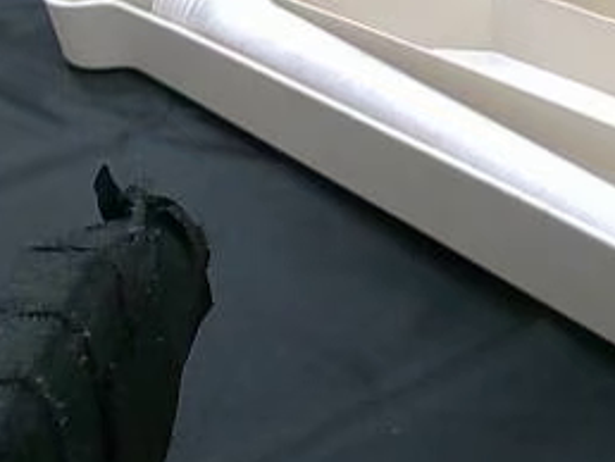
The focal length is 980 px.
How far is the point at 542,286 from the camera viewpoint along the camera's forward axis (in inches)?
10.54

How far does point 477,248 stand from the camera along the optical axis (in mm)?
286

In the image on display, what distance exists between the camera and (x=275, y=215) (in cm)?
33.0

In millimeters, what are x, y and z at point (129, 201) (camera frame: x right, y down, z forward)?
(-16, -3, 95)

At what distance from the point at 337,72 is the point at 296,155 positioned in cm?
3.5

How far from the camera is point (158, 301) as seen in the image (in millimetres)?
94

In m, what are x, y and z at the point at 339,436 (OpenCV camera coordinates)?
(0.009, 0.050, 0.245)

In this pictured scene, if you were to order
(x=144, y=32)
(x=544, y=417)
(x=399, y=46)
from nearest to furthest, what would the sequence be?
(x=544, y=417) → (x=399, y=46) → (x=144, y=32)

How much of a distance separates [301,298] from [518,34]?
0.550 feet

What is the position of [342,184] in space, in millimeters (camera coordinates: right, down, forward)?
(12, -16, 336)

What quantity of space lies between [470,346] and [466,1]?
19.0cm

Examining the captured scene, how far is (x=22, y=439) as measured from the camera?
0.070 m

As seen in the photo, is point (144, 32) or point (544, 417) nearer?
point (544, 417)

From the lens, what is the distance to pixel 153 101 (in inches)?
16.30

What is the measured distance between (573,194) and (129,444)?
0.654 feet

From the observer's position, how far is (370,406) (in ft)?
0.827

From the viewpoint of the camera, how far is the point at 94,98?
1.385 ft

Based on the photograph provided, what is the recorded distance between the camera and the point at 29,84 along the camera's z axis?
1.447 ft

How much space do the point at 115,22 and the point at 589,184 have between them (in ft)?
0.812

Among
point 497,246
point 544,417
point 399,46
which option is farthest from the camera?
point 399,46

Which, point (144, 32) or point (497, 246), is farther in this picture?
point (144, 32)

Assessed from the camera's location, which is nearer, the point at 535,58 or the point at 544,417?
the point at 544,417
